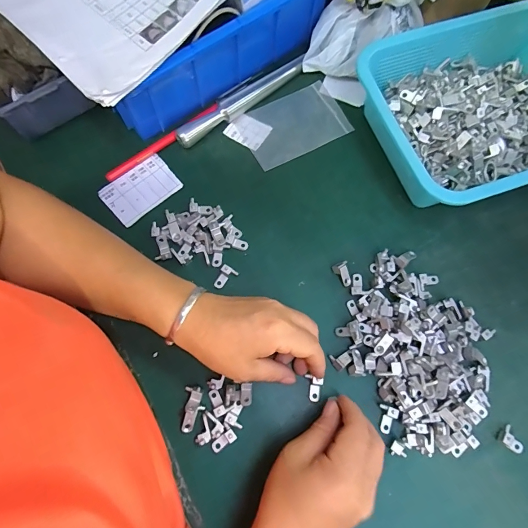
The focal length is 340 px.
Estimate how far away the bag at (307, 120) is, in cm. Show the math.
Endpoints: (252, 153), (342, 111)
True size ~ 11.8 cm
Size in the image = sqrt((342 - 252)**2 + (153 - 111)**2) = 99 px
Depth = focal length * true size / size in the image = 340 * 11.8 / 99 = 40.5 cm
